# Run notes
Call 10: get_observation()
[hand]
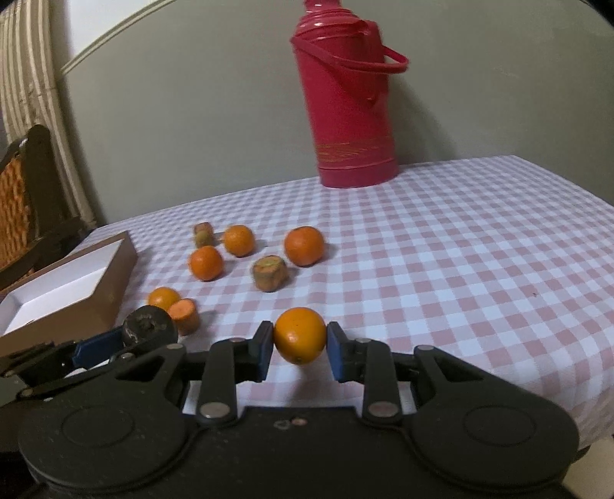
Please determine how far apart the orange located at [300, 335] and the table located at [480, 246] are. It comes to 0.213 m.
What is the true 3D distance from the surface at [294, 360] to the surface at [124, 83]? It's about 0.782 m.
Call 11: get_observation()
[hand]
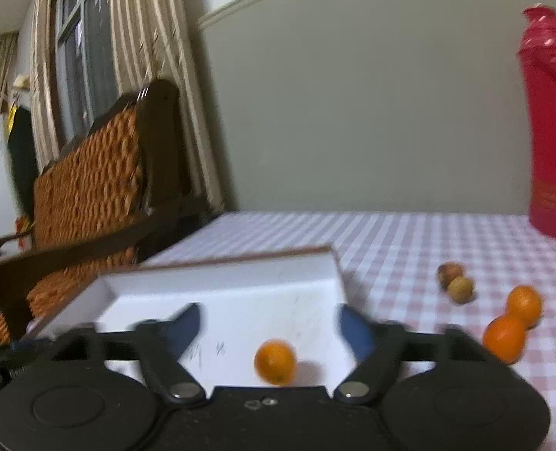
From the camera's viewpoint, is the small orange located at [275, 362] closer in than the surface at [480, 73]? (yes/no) yes
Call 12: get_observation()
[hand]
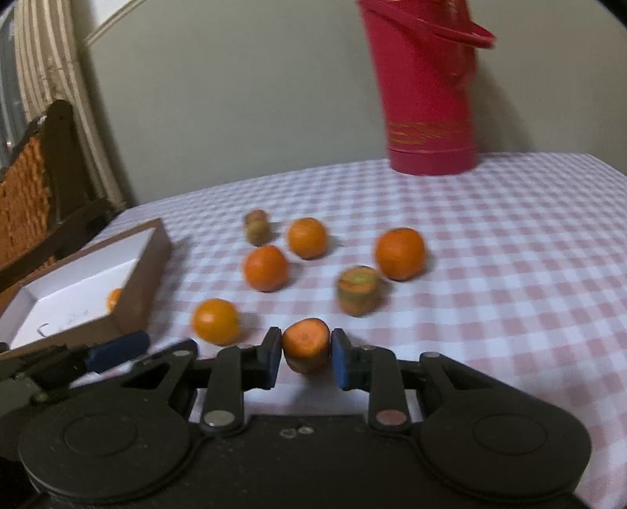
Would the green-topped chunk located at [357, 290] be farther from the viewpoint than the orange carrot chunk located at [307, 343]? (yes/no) yes
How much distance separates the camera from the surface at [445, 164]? 0.361 m from the camera.
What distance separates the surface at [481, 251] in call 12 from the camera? It's 0.215 m away.
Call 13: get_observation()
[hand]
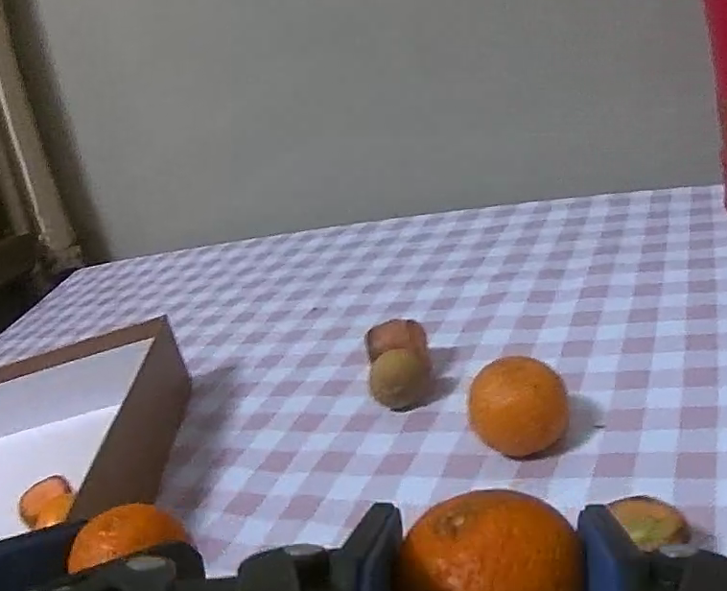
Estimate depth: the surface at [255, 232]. I'd estimate 0.716 m.
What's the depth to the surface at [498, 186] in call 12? Around 0.308 m.
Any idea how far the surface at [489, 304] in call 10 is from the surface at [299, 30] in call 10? Just about 0.476 m.
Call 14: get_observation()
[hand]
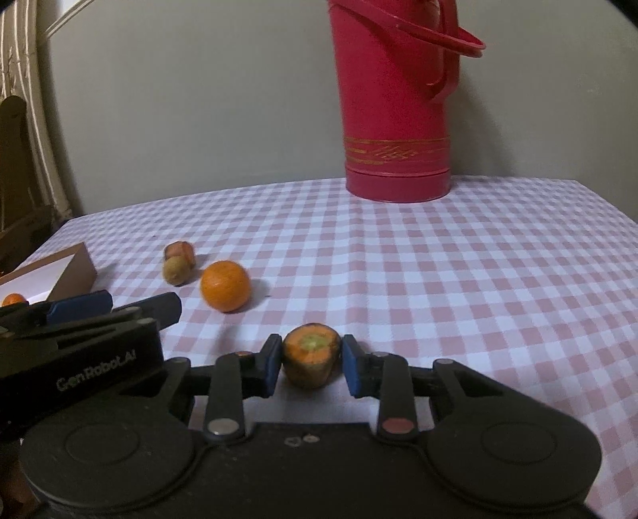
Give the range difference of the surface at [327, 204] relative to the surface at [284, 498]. by 0.330 m
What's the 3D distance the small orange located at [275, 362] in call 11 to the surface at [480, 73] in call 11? Close to 0.552 m.
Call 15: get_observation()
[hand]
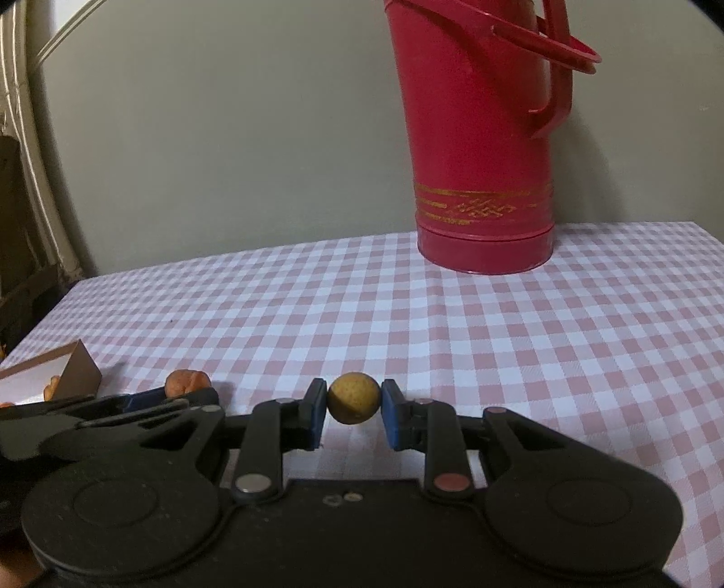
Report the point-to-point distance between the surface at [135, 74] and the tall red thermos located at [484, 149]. Around 0.520 m.
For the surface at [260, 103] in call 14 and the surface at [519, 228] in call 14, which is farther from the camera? It's the surface at [260, 103] in call 14.
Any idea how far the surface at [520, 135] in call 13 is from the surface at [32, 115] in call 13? roughly 0.558 m
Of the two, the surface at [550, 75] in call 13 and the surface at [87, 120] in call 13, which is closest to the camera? The surface at [550, 75] in call 13 is closer.
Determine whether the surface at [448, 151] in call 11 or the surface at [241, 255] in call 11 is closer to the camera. Should be the surface at [241, 255] in call 11.
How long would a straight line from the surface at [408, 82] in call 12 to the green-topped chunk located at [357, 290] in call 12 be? Looks like 0.312 m.
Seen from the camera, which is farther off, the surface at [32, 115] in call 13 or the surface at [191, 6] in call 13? The more distant is the surface at [32, 115] in call 13.
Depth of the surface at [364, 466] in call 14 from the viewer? 0.046 m from the camera.
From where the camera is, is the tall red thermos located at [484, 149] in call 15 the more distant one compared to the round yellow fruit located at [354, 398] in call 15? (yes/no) yes
